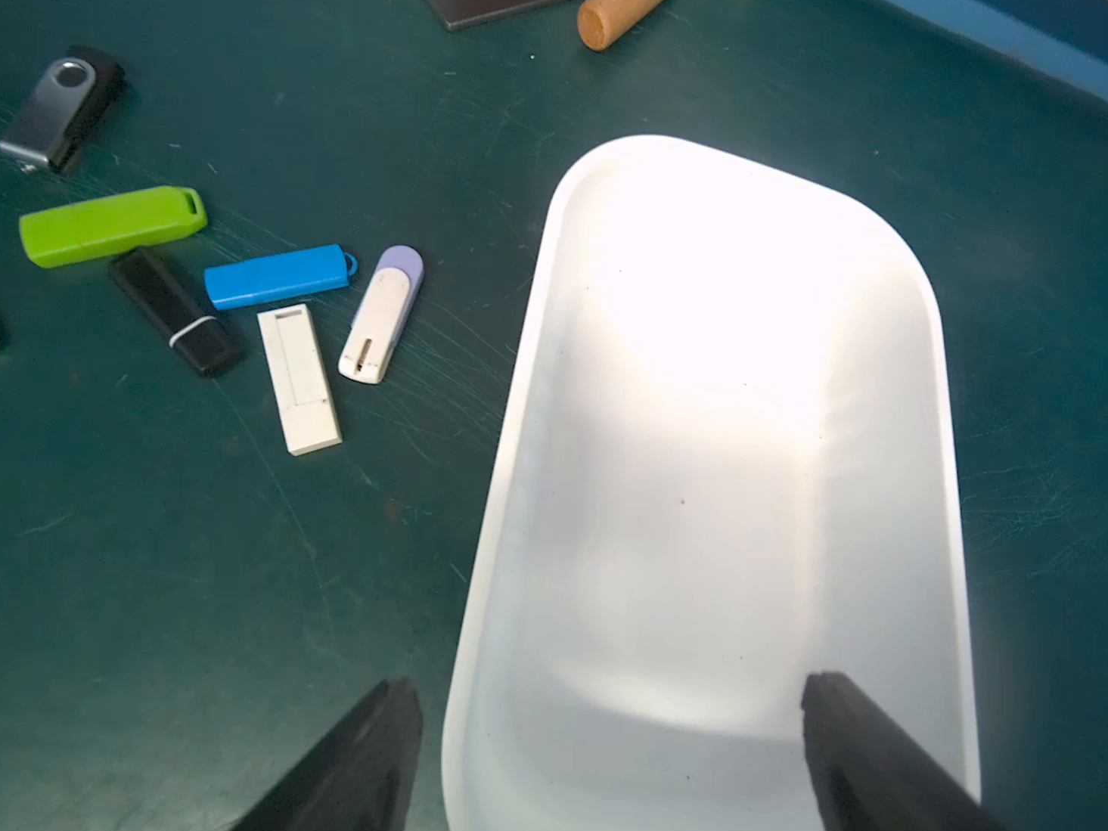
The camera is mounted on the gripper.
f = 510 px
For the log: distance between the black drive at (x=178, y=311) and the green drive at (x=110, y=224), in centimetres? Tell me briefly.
~4.4 centimeters
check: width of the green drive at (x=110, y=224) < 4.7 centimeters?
Yes
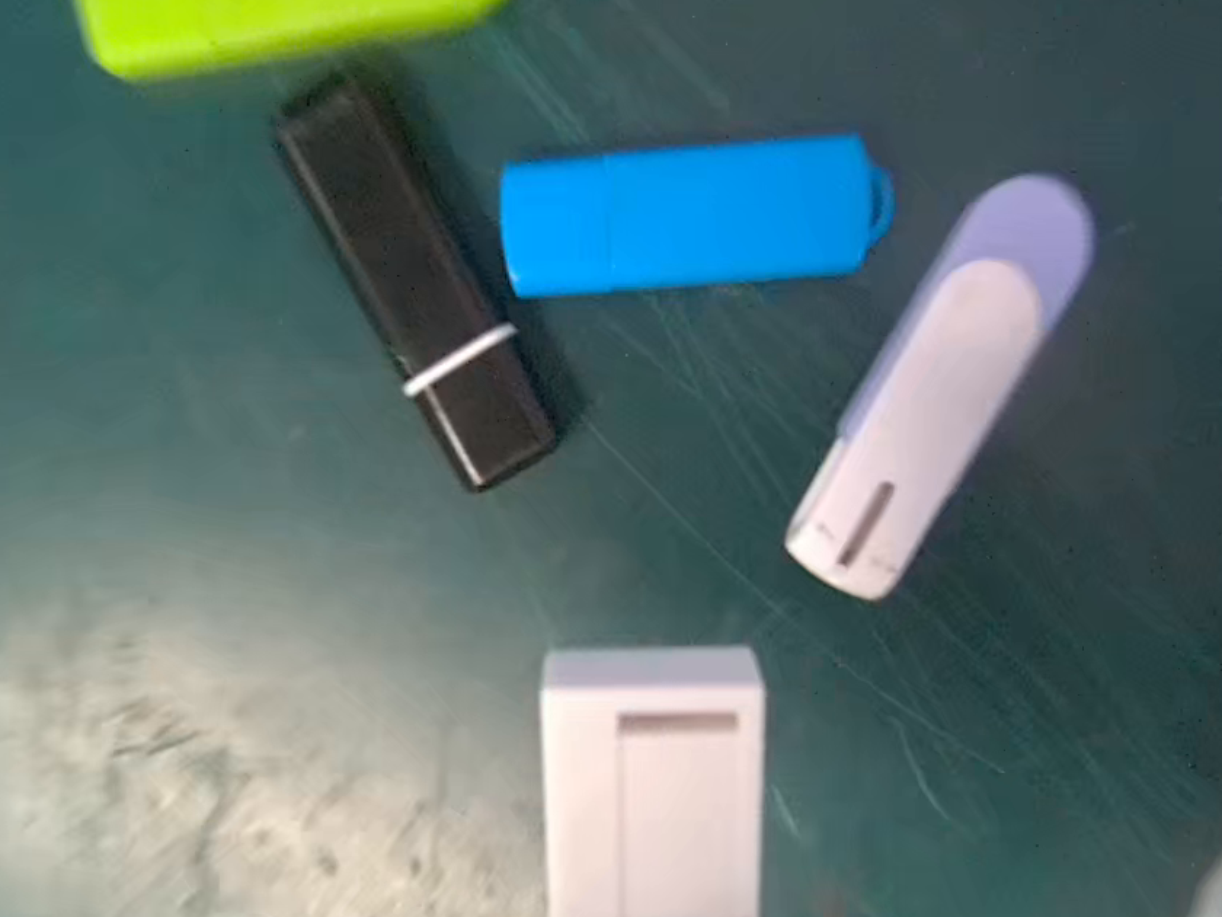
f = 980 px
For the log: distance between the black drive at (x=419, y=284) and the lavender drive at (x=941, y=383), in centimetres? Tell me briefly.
~7.7 centimeters
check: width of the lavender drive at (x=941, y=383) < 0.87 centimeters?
No
